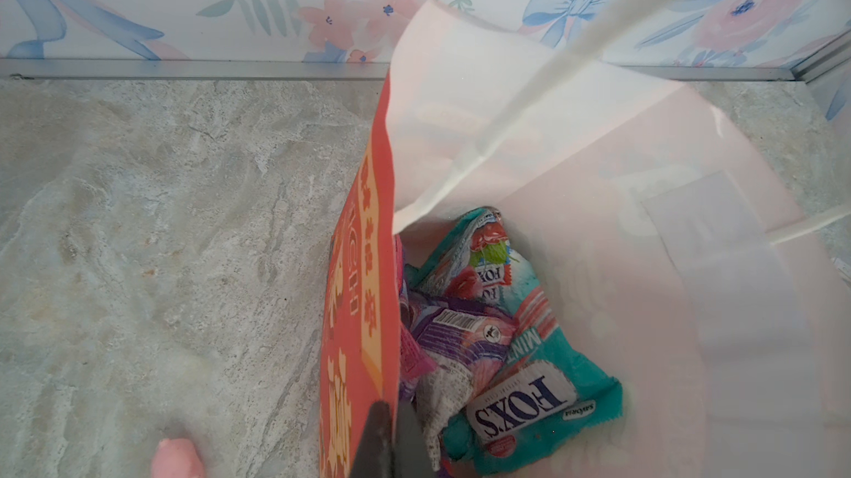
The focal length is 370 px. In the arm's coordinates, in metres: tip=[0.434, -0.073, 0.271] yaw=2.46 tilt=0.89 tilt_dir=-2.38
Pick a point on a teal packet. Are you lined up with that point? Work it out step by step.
Teal packet: at (549, 394)
Going straight down, the gripper lands at: (345, 394)
Error right in the picture ≈ 0.115 m
Error up in the picture ≈ 0.002 m
Picture right, in the arm's axes = (cos(yaw), sin(yaw)) = (cos(2.46), sin(2.46)) = (-0.777, 0.630)
Picture up, in the arm's axes = (-sin(yaw), cos(yaw)) = (-0.630, -0.777)
Move = error right × picture right + error up × picture up = 0.115 × (-0.777, 0.630) + 0.002 × (-0.630, -0.777) = (-0.091, 0.071) m
Goal = tip + move = (0.434, -0.073) + (-0.091, 0.071) = (0.343, -0.002) m
Distance to move = √((-0.091)² + 0.071²) = 0.115 m
Lined up (within 0.02 m)? 0.115 ≥ 0.02, so no
